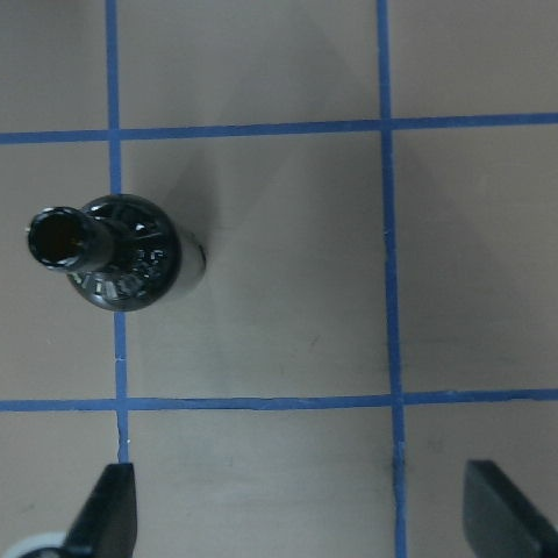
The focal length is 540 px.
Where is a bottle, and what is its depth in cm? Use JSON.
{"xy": [123, 255], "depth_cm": 28.8}
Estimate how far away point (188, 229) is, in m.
0.477
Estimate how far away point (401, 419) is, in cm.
47.0
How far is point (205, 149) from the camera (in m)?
0.477
